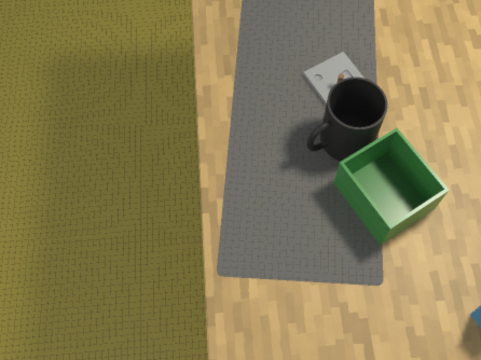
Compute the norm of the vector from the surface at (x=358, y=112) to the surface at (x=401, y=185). around 132 millimetres
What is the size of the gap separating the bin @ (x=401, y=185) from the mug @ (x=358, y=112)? around 8 millimetres
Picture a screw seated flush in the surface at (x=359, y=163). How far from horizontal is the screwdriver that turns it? around 1 deg
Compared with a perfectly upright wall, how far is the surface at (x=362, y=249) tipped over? around 90 deg
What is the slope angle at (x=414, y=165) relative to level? around 90 deg
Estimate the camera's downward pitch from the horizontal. around 68 deg
